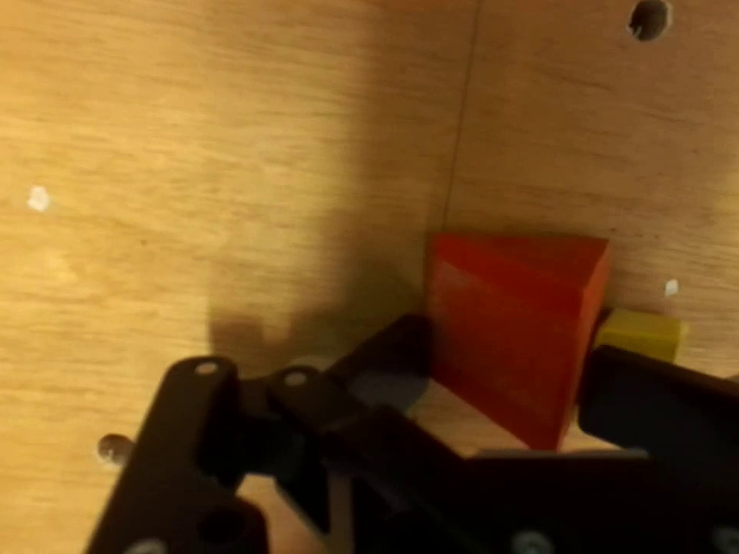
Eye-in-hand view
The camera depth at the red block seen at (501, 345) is 129 mm.
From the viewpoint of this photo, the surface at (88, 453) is 156 mm away.
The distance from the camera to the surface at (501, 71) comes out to 133 mm.
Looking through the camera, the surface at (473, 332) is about 134 mm away.
